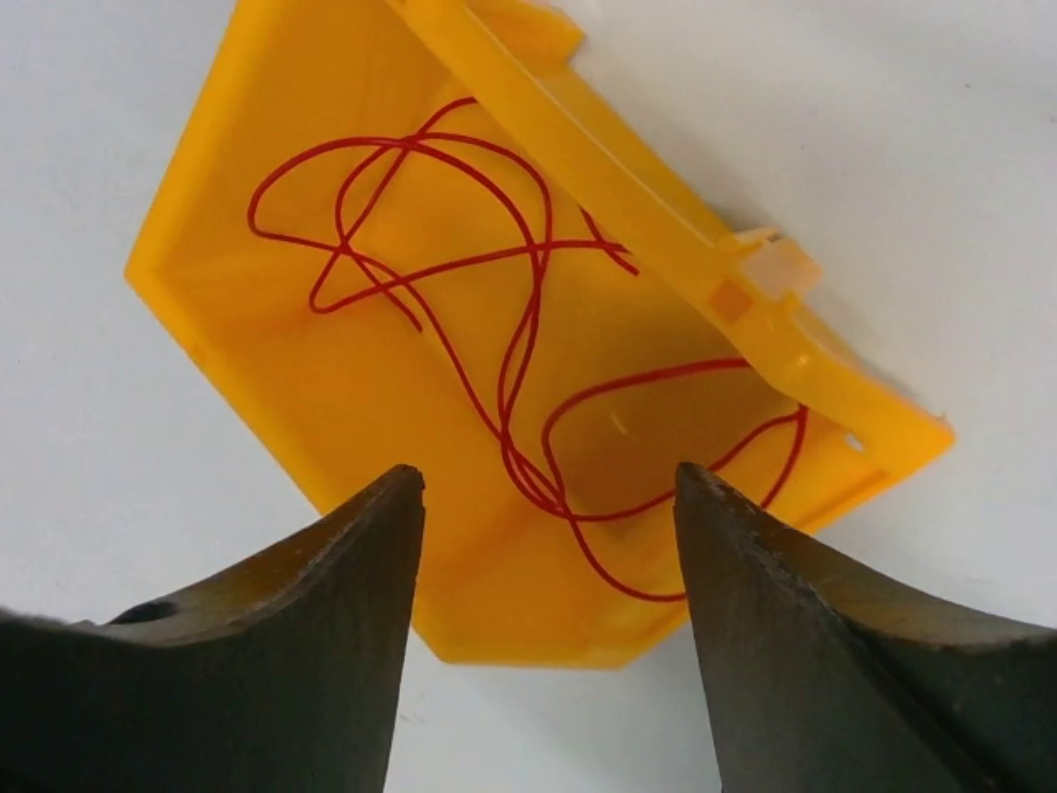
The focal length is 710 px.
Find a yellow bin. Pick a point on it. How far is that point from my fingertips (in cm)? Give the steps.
Where the fingertips would meet: at (548, 481), depth ≈ 14.9 cm
Yellow bin: at (450, 284), depth ≈ 24.2 cm
Forward = object depth - fingertip depth = 24.2 - 14.9 = 9.3 cm
Right of the fingertips ≈ -3.4 cm
Down from the fingertips ≈ -5.6 cm
Distance = sqrt(forward^2 + right^2 + down^2) = sqrt(9.3^2 + (-3.4)^2 + (-5.6)^2) = 11.4 cm
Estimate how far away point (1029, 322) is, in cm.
17.2
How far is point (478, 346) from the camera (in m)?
0.24
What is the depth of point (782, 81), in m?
0.18
